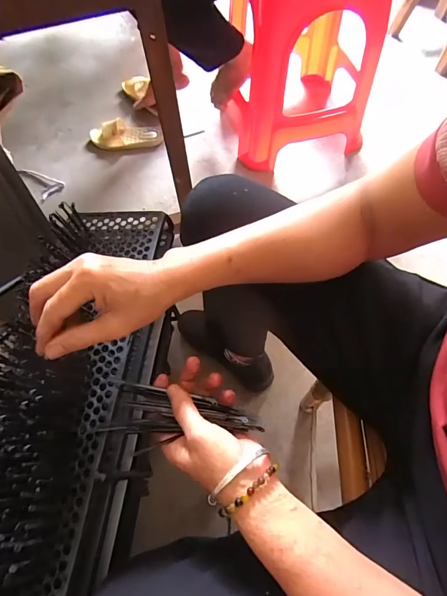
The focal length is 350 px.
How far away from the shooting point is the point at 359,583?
24.6 cm

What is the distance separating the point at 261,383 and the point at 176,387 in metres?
0.438

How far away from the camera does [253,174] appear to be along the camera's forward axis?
1.125 m

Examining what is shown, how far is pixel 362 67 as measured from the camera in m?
0.953

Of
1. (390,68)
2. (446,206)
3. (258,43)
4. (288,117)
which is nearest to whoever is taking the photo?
(446,206)

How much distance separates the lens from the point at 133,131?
1150mm

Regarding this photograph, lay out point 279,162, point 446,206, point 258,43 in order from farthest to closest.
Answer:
point 279,162
point 258,43
point 446,206

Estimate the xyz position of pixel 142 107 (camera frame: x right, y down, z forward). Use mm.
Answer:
(-287, -671, 1249)

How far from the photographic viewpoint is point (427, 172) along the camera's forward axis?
0.903 feet

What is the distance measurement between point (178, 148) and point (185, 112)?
2.157ft

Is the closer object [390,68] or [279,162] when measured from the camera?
[279,162]

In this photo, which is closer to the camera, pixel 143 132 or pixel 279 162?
pixel 279 162

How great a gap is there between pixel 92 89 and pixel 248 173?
930mm

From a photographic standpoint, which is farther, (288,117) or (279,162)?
(279,162)

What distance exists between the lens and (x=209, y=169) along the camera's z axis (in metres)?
1.122

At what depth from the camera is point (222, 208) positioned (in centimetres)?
42.4

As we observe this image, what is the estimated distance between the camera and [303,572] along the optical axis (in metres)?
0.250

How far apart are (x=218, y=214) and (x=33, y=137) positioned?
44.81 inches

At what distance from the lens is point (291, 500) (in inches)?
11.29

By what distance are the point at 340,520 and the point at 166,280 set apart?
31.9 cm

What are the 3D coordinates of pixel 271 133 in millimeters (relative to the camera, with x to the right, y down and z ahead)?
(136, -462, 998)

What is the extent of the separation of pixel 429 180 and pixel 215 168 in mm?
927

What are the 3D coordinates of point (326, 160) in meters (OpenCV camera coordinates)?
(0.322, -0.429, 1.104)
